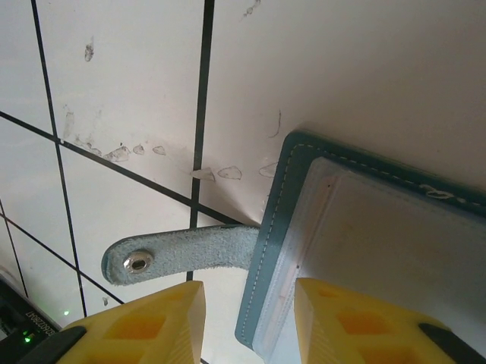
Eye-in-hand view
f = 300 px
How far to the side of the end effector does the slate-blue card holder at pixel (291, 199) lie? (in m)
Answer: Right 0.014 m
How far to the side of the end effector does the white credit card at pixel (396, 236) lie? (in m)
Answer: Right 0.040 m
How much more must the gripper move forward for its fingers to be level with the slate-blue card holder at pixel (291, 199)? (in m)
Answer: 0.017 m
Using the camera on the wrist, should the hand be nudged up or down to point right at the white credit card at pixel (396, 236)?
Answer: Up
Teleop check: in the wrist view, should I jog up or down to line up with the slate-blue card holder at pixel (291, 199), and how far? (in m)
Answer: Up 0.025 m
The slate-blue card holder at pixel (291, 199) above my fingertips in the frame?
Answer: Yes
